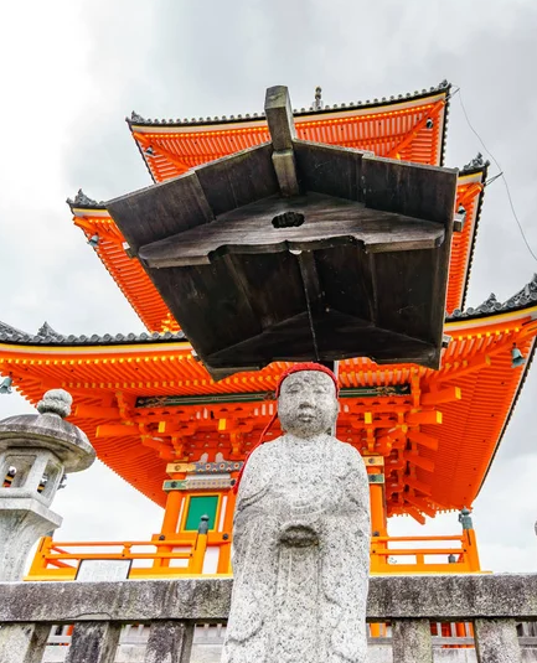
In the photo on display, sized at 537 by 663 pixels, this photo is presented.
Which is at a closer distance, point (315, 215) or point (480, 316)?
point (315, 215)

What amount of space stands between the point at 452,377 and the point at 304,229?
6.61 m

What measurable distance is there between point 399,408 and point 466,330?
212 centimetres

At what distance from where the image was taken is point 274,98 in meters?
2.85

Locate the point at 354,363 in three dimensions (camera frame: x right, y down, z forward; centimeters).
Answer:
(140, 52, 853)

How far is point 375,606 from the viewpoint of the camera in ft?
8.99

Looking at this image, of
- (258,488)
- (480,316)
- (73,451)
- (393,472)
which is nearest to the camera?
(258,488)

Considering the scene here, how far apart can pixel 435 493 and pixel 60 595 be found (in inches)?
510

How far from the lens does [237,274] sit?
136 inches

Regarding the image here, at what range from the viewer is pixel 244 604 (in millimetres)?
2198

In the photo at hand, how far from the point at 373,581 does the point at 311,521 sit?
85cm

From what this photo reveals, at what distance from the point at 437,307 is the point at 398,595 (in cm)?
167

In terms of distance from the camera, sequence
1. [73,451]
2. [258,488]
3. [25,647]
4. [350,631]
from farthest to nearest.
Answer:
[73,451]
[25,647]
[258,488]
[350,631]

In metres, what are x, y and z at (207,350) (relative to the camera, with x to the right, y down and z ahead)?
(-0.45, 0.14, 3.83)

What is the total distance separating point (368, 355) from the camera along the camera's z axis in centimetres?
372

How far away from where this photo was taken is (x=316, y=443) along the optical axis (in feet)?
8.71

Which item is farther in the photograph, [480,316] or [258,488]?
[480,316]

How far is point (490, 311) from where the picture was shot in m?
7.67

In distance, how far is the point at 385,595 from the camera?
2766 millimetres

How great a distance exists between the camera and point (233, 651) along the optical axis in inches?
83.0

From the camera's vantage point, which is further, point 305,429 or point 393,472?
point 393,472

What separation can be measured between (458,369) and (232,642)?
728 cm

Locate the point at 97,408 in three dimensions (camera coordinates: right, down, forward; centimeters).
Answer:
(-334, 149, 1013)
